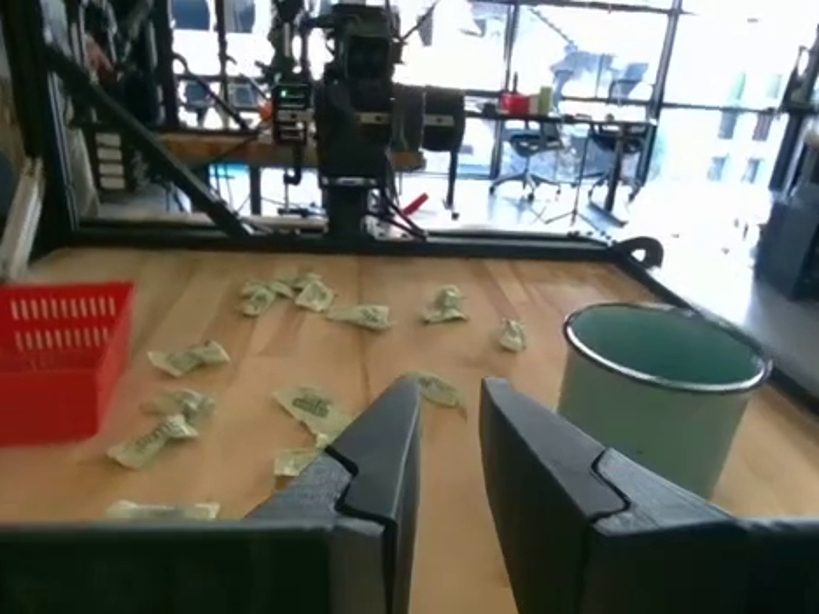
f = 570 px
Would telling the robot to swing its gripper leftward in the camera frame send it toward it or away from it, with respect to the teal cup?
away from it
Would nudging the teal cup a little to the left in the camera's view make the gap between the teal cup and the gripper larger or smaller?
smaller
